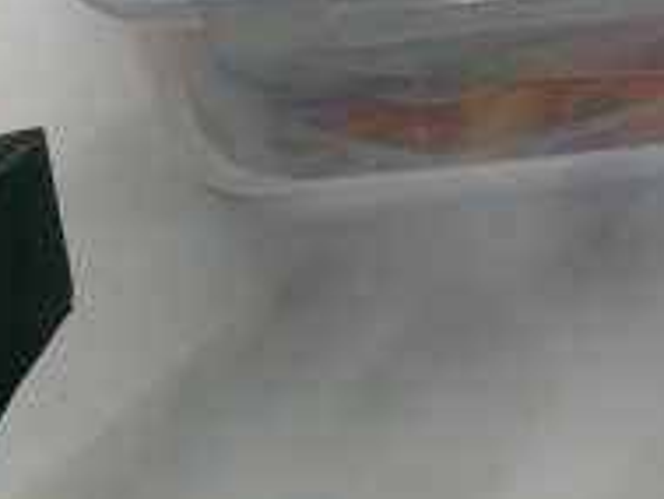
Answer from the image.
estimated depth of point [289, 339] (cm):
13.2
point [332, 265] depth (cm):
13.7
depth reading for point [173, 135] (cm):
15.0
